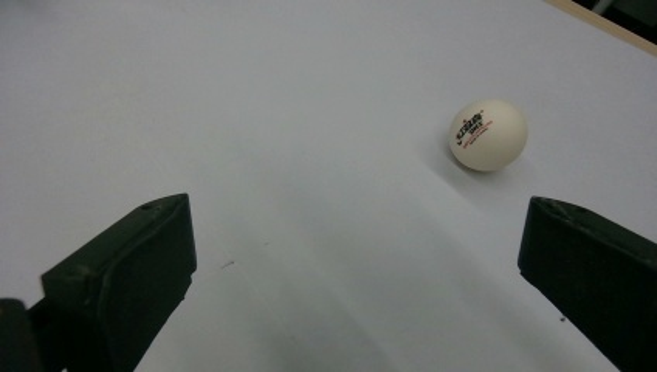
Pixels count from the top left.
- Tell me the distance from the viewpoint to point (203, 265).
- 14.7 cm.
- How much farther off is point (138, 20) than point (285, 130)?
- 4.0 cm.
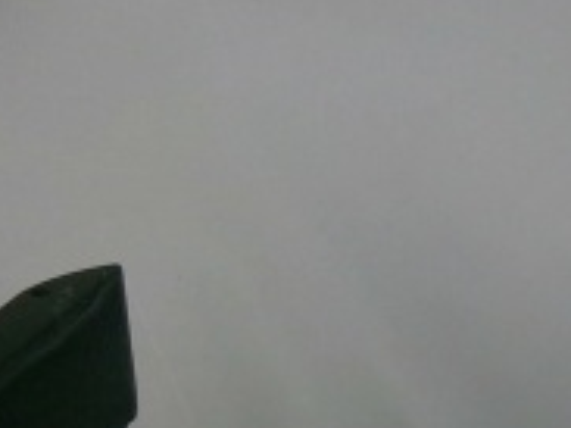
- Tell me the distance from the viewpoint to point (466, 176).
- 19.0 cm.
